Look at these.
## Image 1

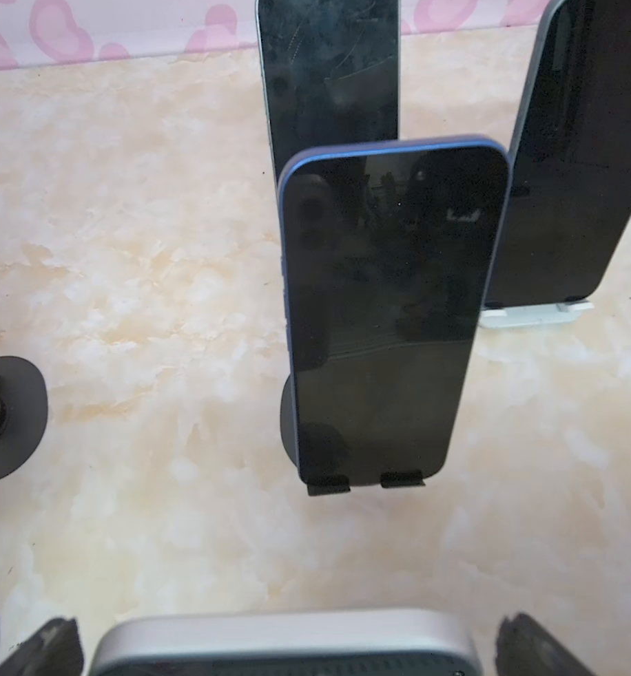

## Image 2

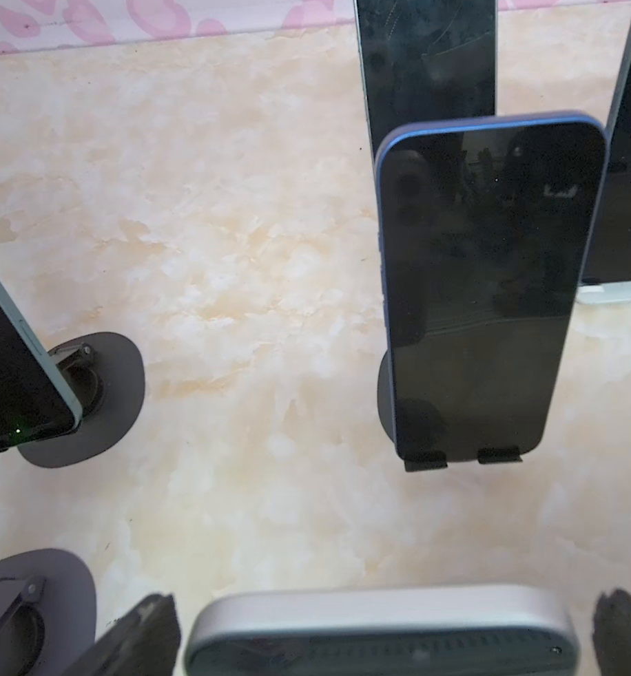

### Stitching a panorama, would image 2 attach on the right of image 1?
No.

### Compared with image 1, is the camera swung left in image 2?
Yes.

